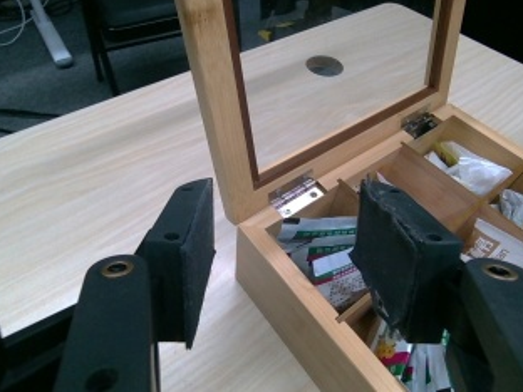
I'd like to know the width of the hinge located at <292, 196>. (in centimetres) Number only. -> 1.8
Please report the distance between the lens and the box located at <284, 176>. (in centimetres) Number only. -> 23.6
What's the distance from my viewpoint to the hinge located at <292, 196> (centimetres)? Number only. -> 24.2
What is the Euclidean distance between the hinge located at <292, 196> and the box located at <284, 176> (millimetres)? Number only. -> 16
